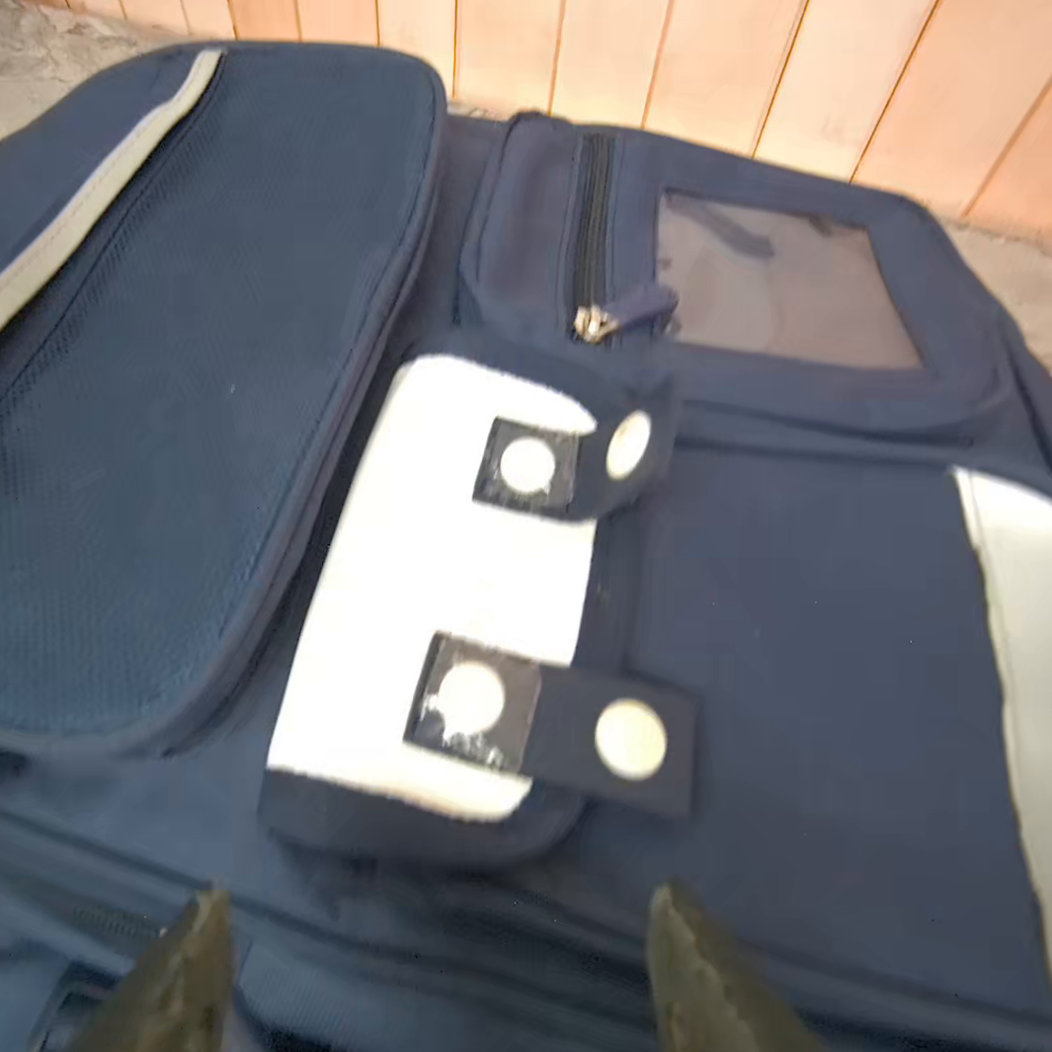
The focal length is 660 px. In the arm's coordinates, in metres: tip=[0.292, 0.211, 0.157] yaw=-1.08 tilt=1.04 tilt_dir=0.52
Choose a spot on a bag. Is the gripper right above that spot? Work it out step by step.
Bag: pixel (401, 519)
Spot straight below the gripper: (443, 937)
Offset right in the image ≈ -0.009 m
Offset up in the image ≈ 0.082 m
Image right, in the arm's axes = (cos(yaw), sin(yaw)) = (cos(-1.08), sin(-1.08)) = (0.471, -0.882)
Image up, in the arm's axes = (-sin(yaw), cos(yaw)) = (0.882, 0.471)
Move = offset right * image right + offset up * image up = -0.009 * (0.471, -0.882) + 0.082 * (0.882, 0.471) = (0.068, 0.047) m
Goal = tip + move = (0.292, 0.211) + (0.068, 0.047) = (0.360, 0.258) m
Distance to move = sqrt(0.068^2 + 0.047^2) = 0.083 m
Lined up (within 0.02 m)? 0.083 >= 0.02, so no
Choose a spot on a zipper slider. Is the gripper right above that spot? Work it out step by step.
Zipper slider: pixel (652, 300)
Spot straight below the gripper: (443, 937)
Offset right in the image ≈ 0.066 m
Offset up in the image ≈ 0.160 m
Image right, in the arm's axes = (cos(yaw), sin(yaw)) = (cos(-1.08), sin(-1.08)) = (0.471, -0.882)
Image up, in the arm's axes = (-sin(yaw), cos(yaw)) = (0.882, 0.471)
Move = offset right * image right + offset up * image up = 0.066 * (0.471, -0.882) + 0.160 * (0.882, 0.471) = (0.172, 0.017) m
Goal = tip + move = (0.292, 0.211) + (0.172, 0.017) = (0.464, 0.228) m
Distance to move = sqrt(0.172^2 + 0.017^2) = 0.173 m
Lined up (within 0.02 m)? 0.173 >= 0.02, so no
